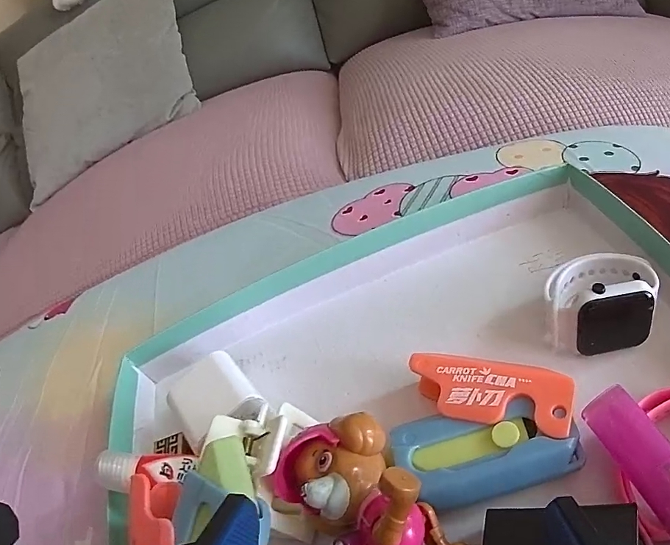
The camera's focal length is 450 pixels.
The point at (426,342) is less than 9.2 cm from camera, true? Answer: Nope
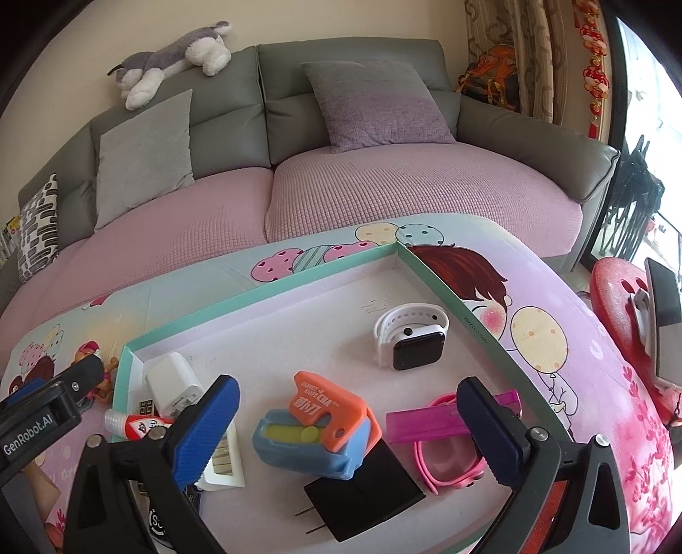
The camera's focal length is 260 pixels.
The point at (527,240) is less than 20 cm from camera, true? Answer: Nope
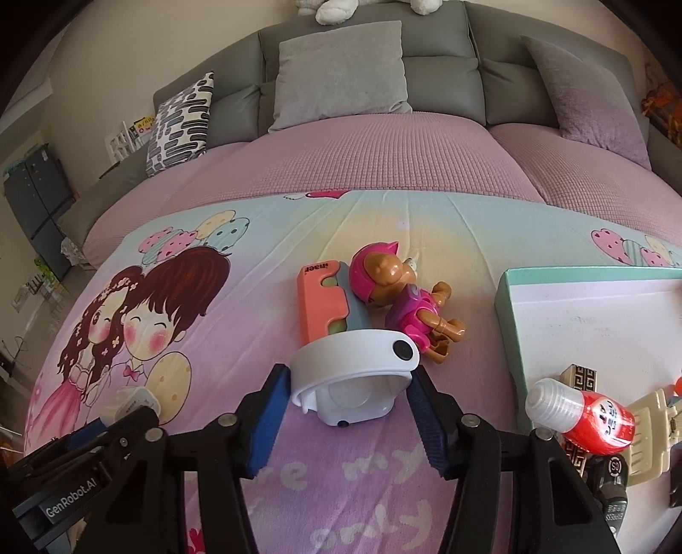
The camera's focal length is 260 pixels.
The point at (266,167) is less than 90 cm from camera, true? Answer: Yep
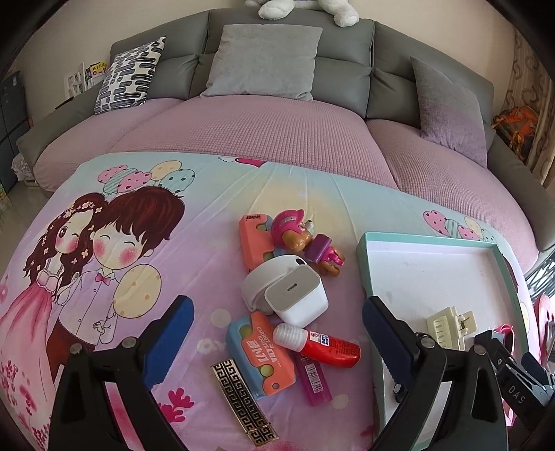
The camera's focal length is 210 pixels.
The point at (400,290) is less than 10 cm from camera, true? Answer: Nope
